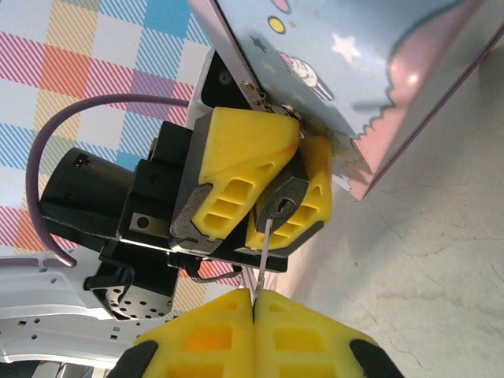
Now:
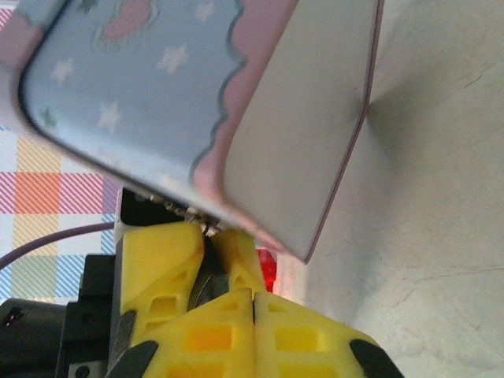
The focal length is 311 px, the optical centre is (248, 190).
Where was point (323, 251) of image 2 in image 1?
[352, 196]
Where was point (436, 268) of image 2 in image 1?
[485, 230]
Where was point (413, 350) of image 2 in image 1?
[430, 294]
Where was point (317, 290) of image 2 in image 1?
[334, 230]
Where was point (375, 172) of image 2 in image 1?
[443, 132]
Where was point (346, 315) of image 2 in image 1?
[361, 256]
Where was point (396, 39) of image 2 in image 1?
out of view
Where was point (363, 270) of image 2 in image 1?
[396, 220]
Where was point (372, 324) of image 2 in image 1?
[390, 268]
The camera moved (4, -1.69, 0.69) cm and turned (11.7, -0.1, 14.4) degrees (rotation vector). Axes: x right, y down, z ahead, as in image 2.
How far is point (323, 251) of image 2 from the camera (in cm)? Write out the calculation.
Same point in image 1: (352, 196)
Lens distortion: small
With the camera's turn undone = (352, 196) rotated by (-11.7, 0.1, -14.4) degrees = (361, 233)
Shift in x = 361 - 323 = 38 px
Pixels from centre = 361 - 248 = 113 px
Depth = (focal length × move right - pixels from centre × move ahead) / shift = (311 × 4 - 113 × 0.69) / 38 = (1244 - 77.97) / 38 = 1166.03 / 38 = 30.7 cm
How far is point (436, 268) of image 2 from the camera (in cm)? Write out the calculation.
Same point in image 1: (485, 230)
Lens distortion: small
With the camera's turn undone = (485, 230) rotated by (-11.7, 0.1, -14.4) degrees = (503, 233)
Shift in x = 503 - 436 = 67 px
Pixels from centre = 503 - 248 = 255 px
Depth = (focal length × move right - pixels from centre × move ahead) / shift = (311 × 4 - 255 × 0.69) / 67 = (1244 - 175.95) / 67 = 1068.05 / 67 = 15.9 cm
